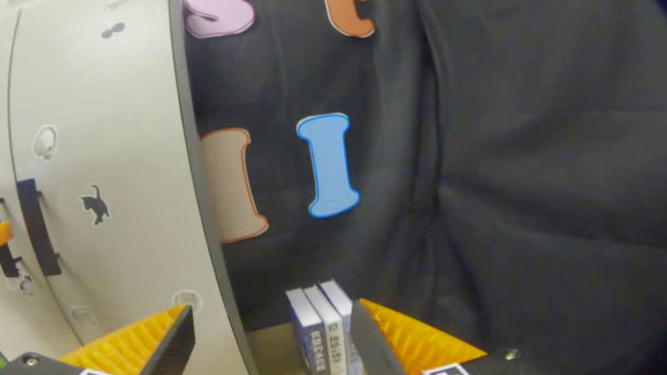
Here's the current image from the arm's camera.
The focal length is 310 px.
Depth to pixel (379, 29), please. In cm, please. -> About 84.5 cm from the camera.
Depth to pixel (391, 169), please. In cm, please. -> About 86.2 cm from the camera.
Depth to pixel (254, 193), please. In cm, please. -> About 73.5 cm from the camera.
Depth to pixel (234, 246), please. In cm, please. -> About 72.8 cm from the camera.
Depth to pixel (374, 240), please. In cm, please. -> About 87.9 cm from the camera.
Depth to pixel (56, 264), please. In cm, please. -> About 26.3 cm from the camera.
